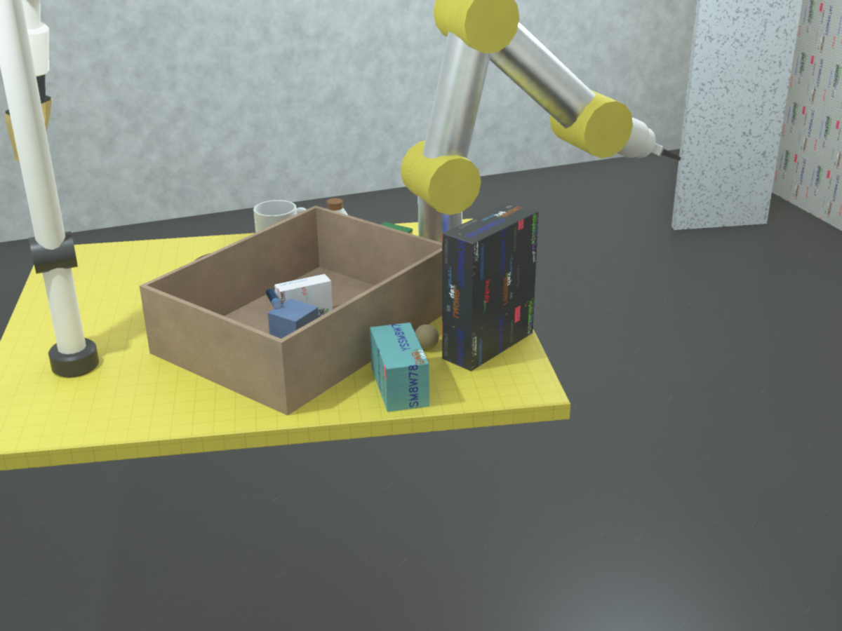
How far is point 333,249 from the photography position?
1862mm

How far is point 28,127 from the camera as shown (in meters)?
1.38

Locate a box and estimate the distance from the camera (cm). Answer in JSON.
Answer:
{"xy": [399, 367], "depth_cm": 144.8}

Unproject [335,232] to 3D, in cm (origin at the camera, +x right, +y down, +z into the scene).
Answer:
(-15.2, -14.8, 184.1)

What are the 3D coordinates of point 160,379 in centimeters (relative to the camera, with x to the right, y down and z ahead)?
(-39.5, 9.7, 156.4)

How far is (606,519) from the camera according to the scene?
2663 mm

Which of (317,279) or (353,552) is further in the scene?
(353,552)

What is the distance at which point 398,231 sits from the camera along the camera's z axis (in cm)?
175.2

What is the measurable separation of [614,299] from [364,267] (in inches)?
82.07

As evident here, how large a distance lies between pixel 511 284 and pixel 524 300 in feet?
0.18

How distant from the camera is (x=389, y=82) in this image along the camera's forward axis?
4.53 m

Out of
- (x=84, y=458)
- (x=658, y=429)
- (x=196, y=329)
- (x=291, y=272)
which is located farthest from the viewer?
(x=658, y=429)

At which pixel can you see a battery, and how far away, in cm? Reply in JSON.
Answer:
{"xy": [274, 299], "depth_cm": 163.6}

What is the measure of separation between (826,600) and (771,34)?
2375 millimetres

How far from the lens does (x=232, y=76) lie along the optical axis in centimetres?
428.6

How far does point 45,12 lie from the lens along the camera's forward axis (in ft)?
12.92

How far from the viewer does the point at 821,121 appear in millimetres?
4288

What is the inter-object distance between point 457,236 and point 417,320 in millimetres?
229

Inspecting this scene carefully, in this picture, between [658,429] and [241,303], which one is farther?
[658,429]
